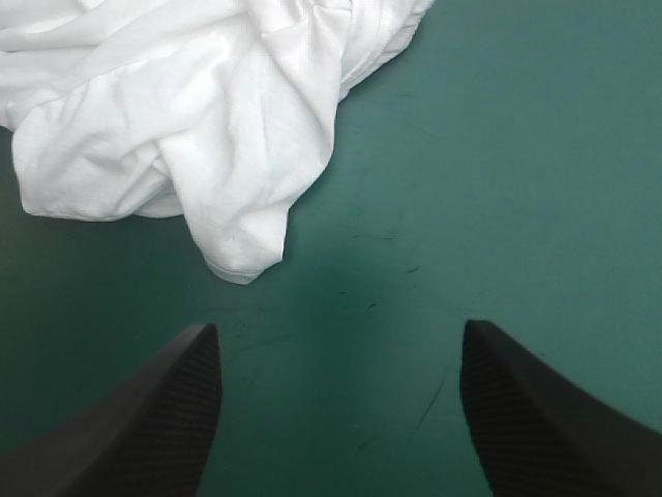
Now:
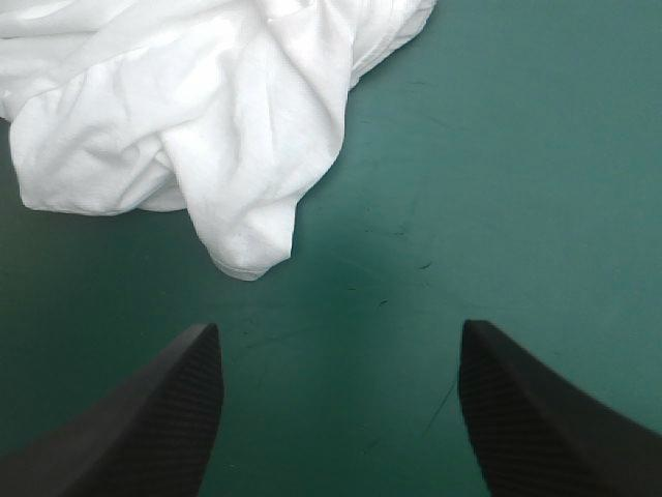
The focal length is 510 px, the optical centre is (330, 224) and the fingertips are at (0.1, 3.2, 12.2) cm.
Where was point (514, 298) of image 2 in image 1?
[499, 300]
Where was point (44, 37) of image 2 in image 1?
[48, 51]
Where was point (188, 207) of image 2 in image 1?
[184, 212]
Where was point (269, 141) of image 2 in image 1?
[262, 148]
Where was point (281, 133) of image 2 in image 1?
[274, 140]
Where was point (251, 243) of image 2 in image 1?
[244, 246]
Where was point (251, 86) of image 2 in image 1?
[246, 96]
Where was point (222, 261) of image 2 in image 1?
[216, 264]
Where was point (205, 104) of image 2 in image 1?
[201, 113]
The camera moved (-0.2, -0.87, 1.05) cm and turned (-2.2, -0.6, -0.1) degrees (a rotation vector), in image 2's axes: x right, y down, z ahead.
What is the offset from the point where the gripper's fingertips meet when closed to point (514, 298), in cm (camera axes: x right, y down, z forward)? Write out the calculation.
In image 1: (499, 300)
Lens distortion: small
Without the rotation = (499, 300) rotated by (2.2, 0.6, 0.1) degrees = (504, 281)
Disparity in y = 281 - 298 = -17 px
Pixels from centre = 281 - 224 = 57 px
Depth = (focal length * move down - pixels from centre * move ahead) / disparity = (510 * (-0.87) - 57 * 1.05) / (-17) = (-443.7 - 59.85) / (-17) = -503.55 / (-17) = 29.6 cm
Right of the camera = (x - centre x) * depth / focal length = (514 - 330) * 29.6 / 510 = 10.7 cm
Down from the camera = (y - centre y) * depth / focal length = (298 - 224) * 29.6 / 510 = 4.3 cm
From the fingertips = (right, down, depth) - fingertips = (10.7, 4.3, 29.6) - (0.1, 3.2, 12.2) = (10.6, 1.1, 17.4) cm
Between the fingers? no
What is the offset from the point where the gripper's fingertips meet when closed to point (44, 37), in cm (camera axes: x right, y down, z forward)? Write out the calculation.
In image 1: (48, 51)
Lens distortion: small
Without the rotation = (48, 51) rotated by (2.2, 0.6, 0.1) degrees = (51, 29)
Disparity in y = 29 - 37 = -8 px, too small to triangulate
Depth ~ 27.2 cm
Right of the camera ~ -15.0 cm
Down from the camera ~ -9.8 cm
From the fingertips = (right, down, depth) - fingertips = (-15.0, -9.8, 27.2) - (0.1, 3.2, 12.2) = (-15.1, -13.0, 15.0) cm
Between the fingers? no
